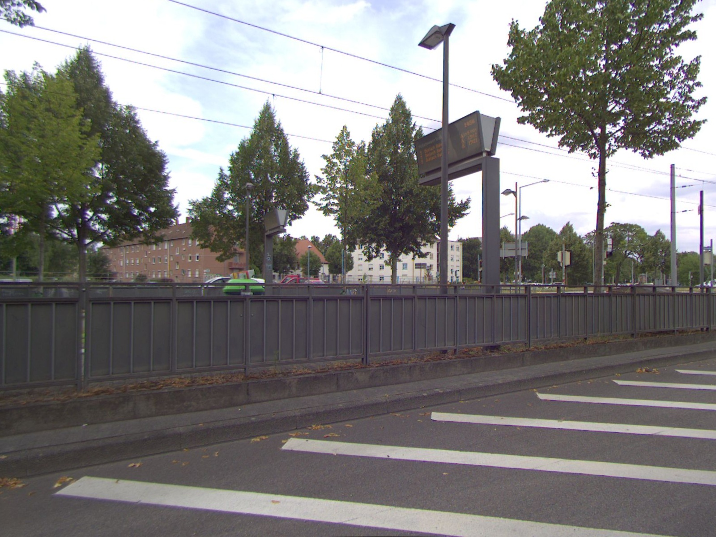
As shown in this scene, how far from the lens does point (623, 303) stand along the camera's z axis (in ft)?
25.8

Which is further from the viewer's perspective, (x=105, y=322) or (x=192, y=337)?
(x=192, y=337)

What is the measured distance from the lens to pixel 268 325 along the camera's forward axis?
15.9ft

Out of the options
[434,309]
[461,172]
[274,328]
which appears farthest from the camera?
[461,172]

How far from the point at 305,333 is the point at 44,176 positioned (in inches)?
515

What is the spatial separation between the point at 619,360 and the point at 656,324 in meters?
2.54

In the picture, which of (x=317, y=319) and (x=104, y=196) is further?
(x=104, y=196)

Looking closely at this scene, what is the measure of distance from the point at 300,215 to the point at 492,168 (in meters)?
23.0

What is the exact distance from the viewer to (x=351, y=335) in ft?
17.3

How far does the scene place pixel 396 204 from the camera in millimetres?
31899

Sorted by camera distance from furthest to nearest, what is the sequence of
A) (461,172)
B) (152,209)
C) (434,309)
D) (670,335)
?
1. (152,209)
2. (670,335)
3. (461,172)
4. (434,309)

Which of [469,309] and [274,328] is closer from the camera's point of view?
[274,328]

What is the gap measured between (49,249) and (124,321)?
267 ft

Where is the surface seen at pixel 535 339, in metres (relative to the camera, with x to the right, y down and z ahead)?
(2.87, 1.10, 6.95)

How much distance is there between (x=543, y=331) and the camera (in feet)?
22.4

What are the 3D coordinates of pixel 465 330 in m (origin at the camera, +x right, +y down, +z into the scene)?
(1.53, 0.84, 6.15)

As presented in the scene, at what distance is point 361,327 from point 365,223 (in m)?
27.7

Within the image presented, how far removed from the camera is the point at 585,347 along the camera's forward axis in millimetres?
7050

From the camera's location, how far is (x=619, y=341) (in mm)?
7525

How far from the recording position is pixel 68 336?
4036mm

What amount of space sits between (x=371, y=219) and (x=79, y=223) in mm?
17974

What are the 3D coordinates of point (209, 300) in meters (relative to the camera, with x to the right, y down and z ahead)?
(-1.48, 0.30, 4.53)

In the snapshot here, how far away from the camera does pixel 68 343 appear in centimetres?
400
